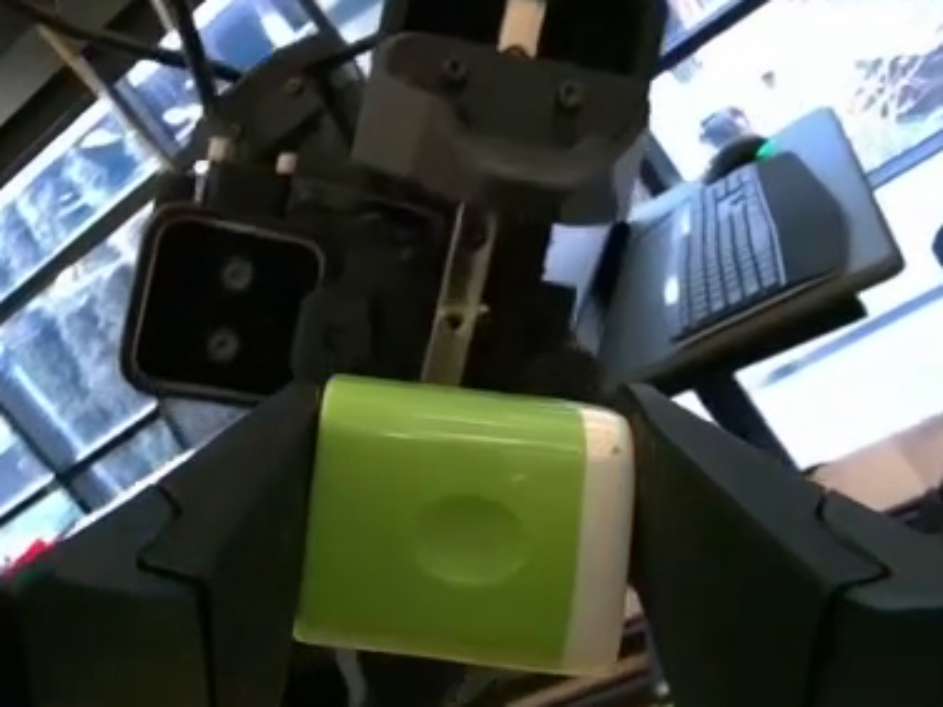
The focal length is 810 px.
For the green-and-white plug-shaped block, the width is 36 mm.
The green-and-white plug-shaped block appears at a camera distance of 90 mm.
